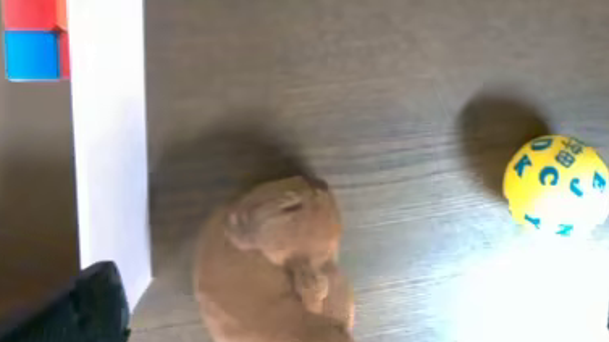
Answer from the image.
If the image is covered over from the top downward, is the brown plush toy at (273, 289) hidden before the colourful cube at (33, 47)? No.
Of the two sideways gaps around the colourful cube at (33, 47), is the gap to the left border the smaller one? Yes.
If you packed items into a bag while scanning the picture left to right, would the colourful cube at (33, 47) go in after the brown plush toy at (273, 289)? No.
